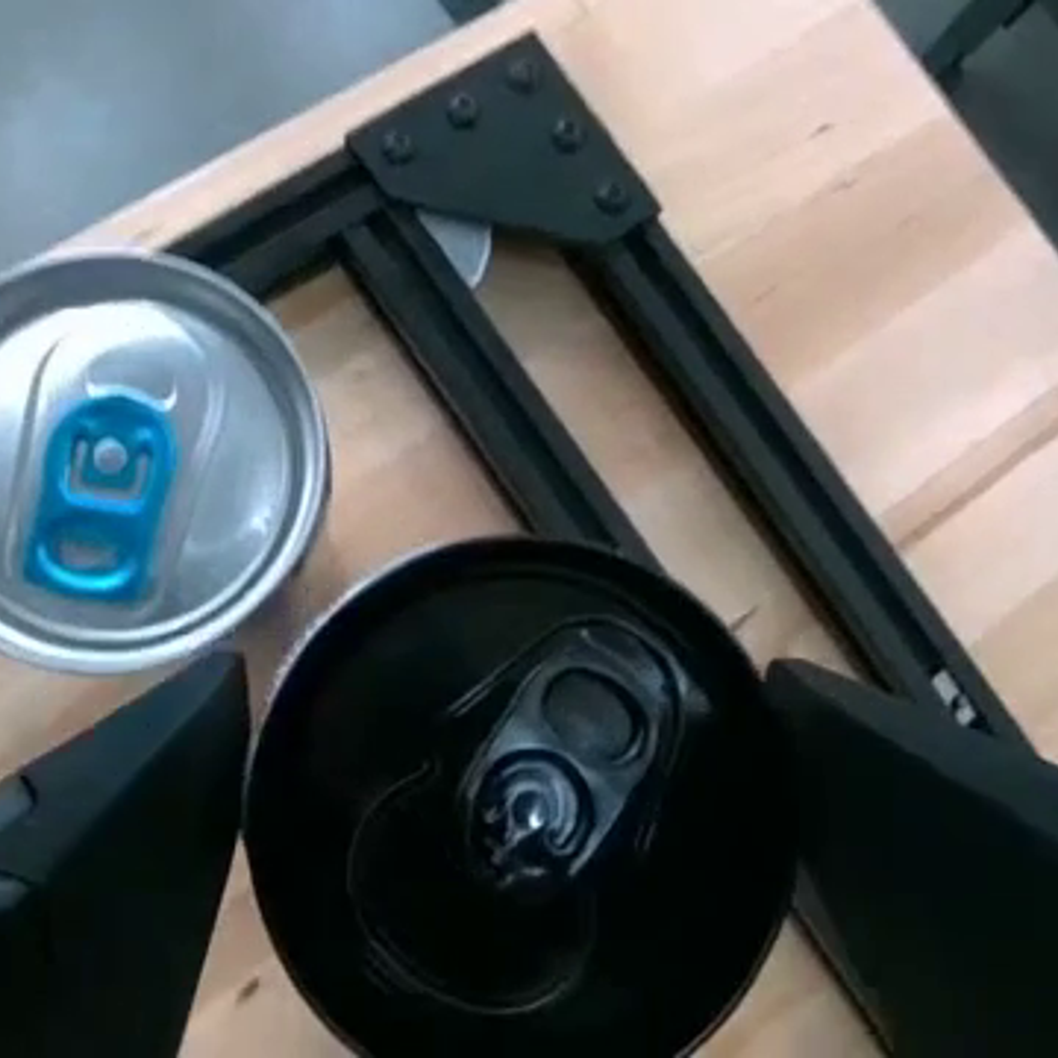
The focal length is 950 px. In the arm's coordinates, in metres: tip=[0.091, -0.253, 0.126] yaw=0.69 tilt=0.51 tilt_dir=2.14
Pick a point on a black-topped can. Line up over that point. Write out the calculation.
Black-topped can: pixel (518, 771)
Going straight down, the gripper lands at: (533, 690)
Offset right in the picture ≈ -0.004 m
Offset up in the picture ≈ -0.007 m
Picture right, in the arm's axes = (cos(yaw), sin(yaw)) = (cos(0.69), sin(0.69)) = (0.771, 0.637)
Picture up, in the arm's axes = (-sin(yaw), cos(yaw)) = (-0.637, 0.771)
Move = offset right × picture right + offset up × picture up = -0.004 × (0.771, 0.637) + (-0.007) × (-0.637, 0.771) = (0.001, -0.008) m
Goal = tip + move = (0.091, -0.253) + (0.001, -0.008) = (0.092, -0.261) m
Length of the move = √(0.001² + (-0.008)²) = 0.008 m
Lined up before moving (within 0.02 m)? 0.008 < 0.02, so yes
